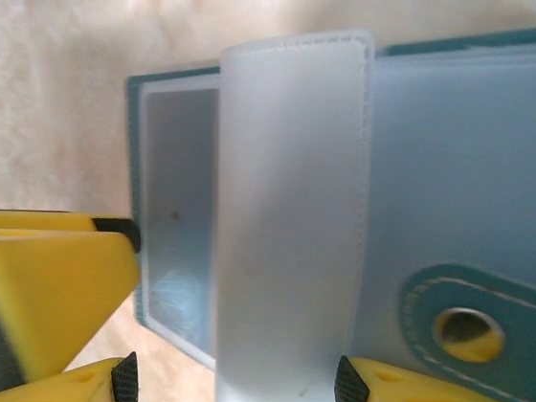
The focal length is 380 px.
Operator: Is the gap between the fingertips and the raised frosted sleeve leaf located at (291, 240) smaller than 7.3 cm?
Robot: yes
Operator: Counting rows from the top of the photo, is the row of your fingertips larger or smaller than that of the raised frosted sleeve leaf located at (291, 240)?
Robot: larger
